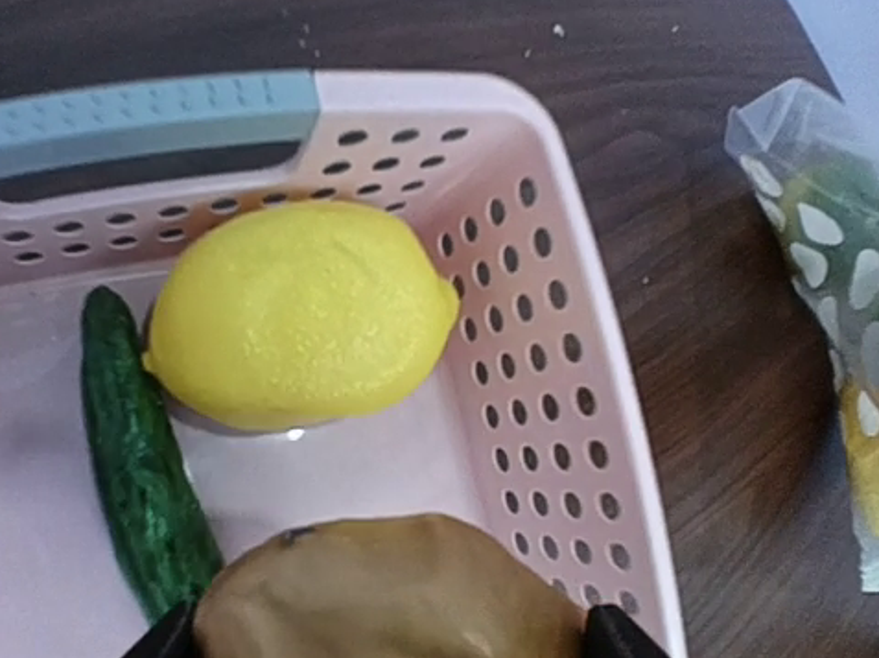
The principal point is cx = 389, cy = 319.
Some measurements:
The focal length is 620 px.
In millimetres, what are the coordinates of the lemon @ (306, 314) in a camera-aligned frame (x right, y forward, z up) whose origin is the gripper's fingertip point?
(-21, 56, 54)
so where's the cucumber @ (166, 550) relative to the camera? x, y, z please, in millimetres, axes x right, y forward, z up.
(-59, 150, -61)
